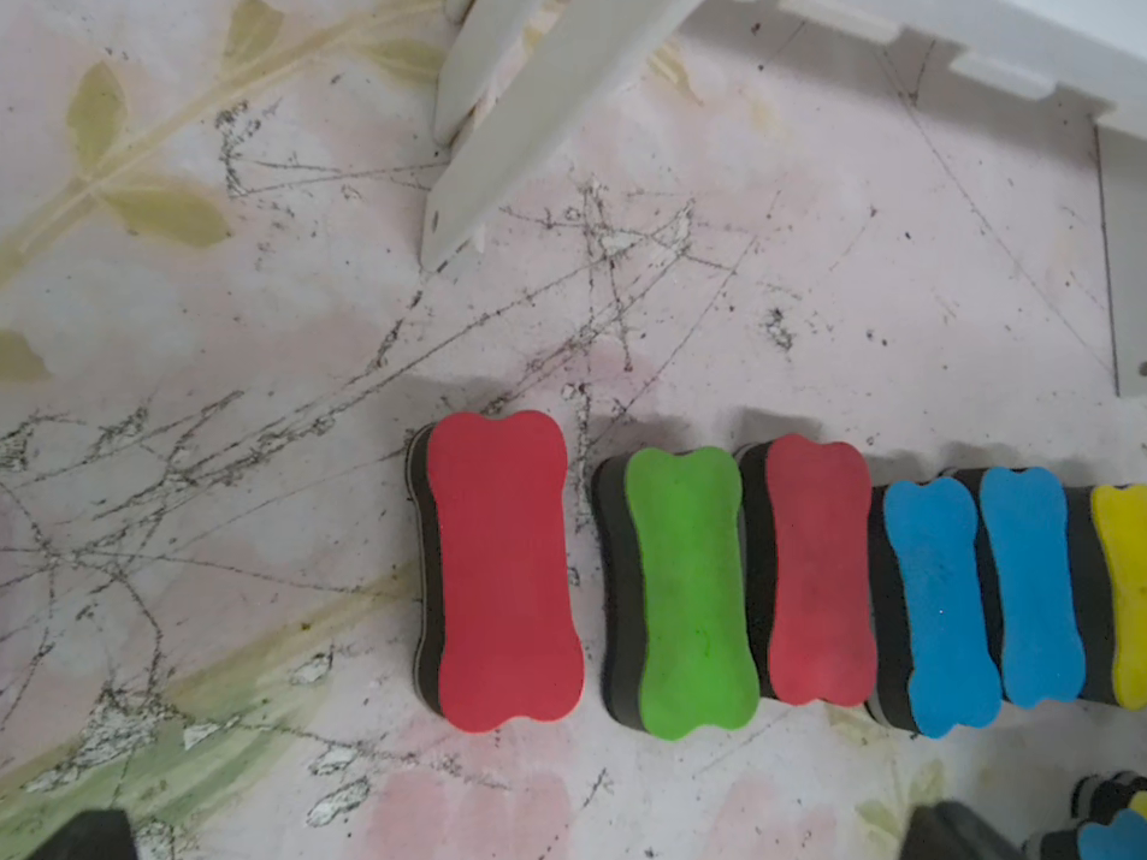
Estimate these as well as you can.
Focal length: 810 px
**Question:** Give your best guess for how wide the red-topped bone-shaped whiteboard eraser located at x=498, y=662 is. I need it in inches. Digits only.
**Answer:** 1.4

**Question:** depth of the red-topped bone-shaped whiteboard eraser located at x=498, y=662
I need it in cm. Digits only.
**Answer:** 19.5

